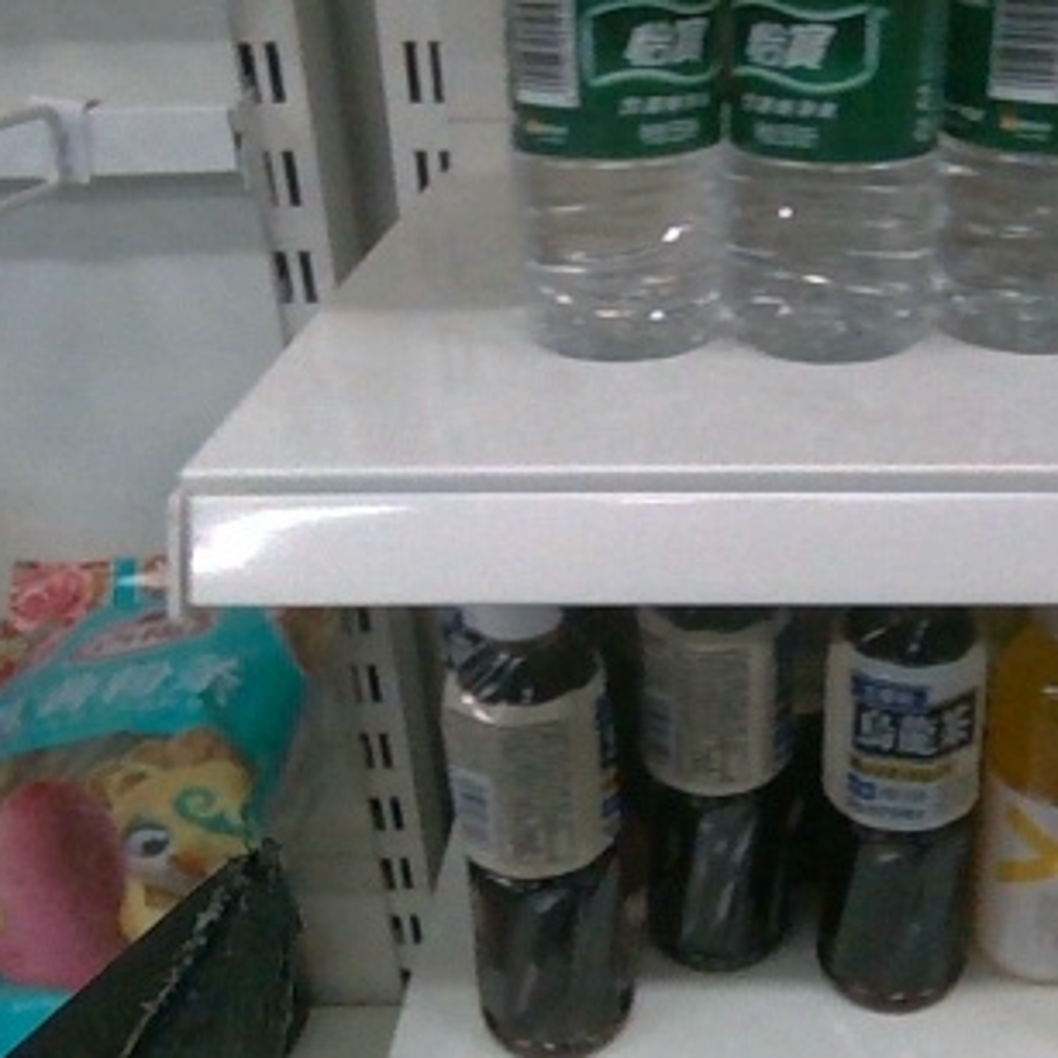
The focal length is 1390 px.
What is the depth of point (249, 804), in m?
0.579
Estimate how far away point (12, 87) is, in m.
0.632
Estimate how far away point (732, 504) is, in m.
0.353
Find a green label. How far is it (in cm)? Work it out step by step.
Pixel: (839, 29)
Edge pixels: (732, 53), (939, 53)
Size in the image = 939 - 732 = 207 px
Physical size ≈ 5.7 cm
Distance = focal length * physical size / size in the image = 1390 * 5.7 / 207 = 38.3 cm
